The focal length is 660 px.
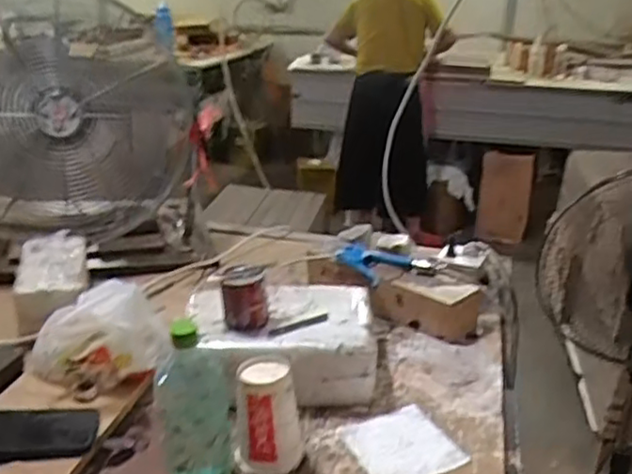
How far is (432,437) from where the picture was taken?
83.7cm

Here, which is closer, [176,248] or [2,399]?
[2,399]

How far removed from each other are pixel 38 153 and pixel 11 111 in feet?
0.309

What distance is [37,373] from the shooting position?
95.2cm

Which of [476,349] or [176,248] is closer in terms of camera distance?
[476,349]

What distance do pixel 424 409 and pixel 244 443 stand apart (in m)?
0.249

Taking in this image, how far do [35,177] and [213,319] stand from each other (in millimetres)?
599

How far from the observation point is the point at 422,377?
0.959 metres

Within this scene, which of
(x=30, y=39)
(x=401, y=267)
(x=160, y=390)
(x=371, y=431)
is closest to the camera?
(x=160, y=390)

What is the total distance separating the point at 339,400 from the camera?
898 millimetres

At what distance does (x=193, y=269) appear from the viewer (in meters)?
1.319

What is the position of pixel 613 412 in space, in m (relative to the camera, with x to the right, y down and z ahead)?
(0.804, 0.474, 1.786)

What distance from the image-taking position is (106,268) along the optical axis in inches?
50.75

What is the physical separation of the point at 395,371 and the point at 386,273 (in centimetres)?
21.1

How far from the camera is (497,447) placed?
0.813 m

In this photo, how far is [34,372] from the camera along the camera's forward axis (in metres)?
0.953

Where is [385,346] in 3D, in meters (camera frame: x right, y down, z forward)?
(0.109, 0.173, 1.042)

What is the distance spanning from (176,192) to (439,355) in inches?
35.84

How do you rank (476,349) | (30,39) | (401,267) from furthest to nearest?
(30,39) → (401,267) → (476,349)

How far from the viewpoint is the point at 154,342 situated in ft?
3.169

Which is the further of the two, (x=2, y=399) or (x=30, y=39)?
(x=30, y=39)

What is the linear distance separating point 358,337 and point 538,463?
1.255 meters

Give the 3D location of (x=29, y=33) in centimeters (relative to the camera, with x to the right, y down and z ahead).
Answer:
(-59.4, -42.2, 137.1)
